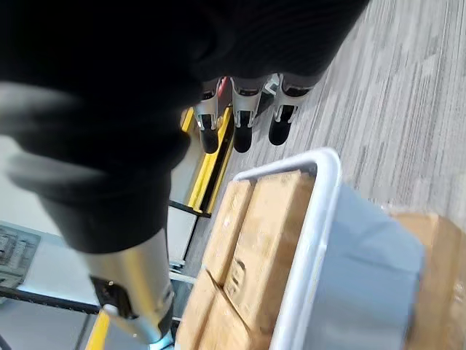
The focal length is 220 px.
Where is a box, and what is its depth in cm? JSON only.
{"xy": [271, 230], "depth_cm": 36.7}
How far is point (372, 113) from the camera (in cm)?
89.2
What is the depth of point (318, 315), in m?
0.281
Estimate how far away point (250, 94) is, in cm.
12.8
